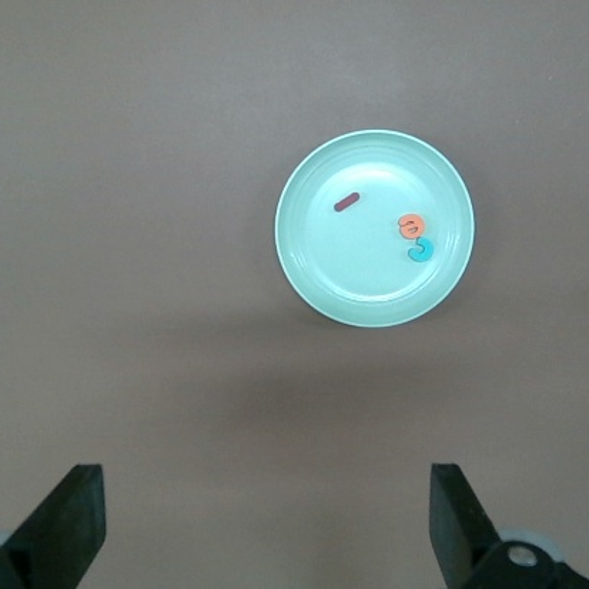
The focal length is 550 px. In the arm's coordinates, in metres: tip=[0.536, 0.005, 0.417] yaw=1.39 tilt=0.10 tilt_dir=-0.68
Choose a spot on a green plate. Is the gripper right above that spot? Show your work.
Green plate: pixel (335, 263)
Where the gripper would land: (313, 257)
Gap right in the picture ~ 0.024 m
Gap up in the picture ~ -0.007 m
Picture right, in the arm's axes = (cos(yaw), sin(yaw)) = (cos(1.39), sin(1.39)) = (0.180, 0.984)
Picture up, in the arm's axes = (-sin(yaw), cos(yaw)) = (-0.984, 0.180)
Move = gap right * picture right + gap up * picture up = 0.024 * (0.180, 0.984) + (-0.007) * (-0.984, 0.180) = (0.011, 0.022) m
New position = tip + move = (0.536, 0.005) + (0.011, 0.022) = (0.547, 0.027) m
Distance to move = sqrt(0.011**2 + 0.022**2) = 0.025 m
Lined up (within 0.02 m)? 0.025 >= 0.02, so no
